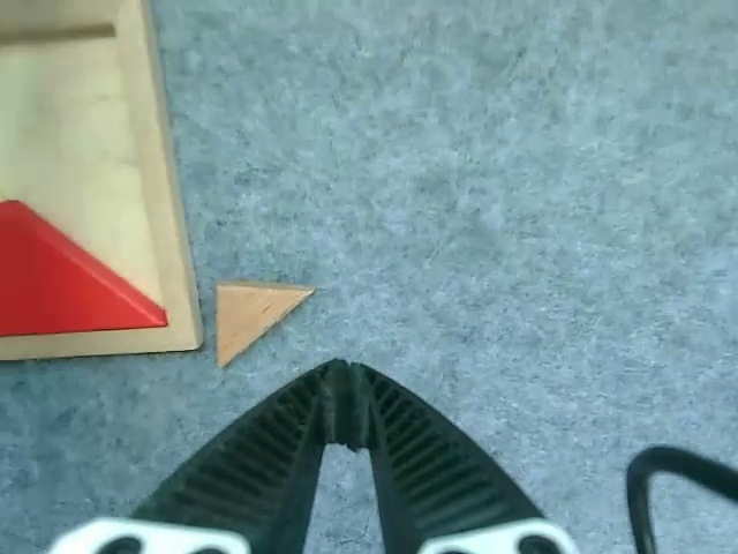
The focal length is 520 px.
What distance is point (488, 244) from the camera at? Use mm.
Roughly 191 millimetres.
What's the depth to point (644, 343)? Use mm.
Roughly 200 millimetres.
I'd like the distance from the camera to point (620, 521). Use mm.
Roughly 225 millimetres.
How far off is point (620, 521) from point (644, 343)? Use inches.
Roughly 3.3 inches.
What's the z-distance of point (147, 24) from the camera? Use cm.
Roughly 16.6 centimetres.
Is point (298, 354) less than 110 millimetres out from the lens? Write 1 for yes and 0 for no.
0
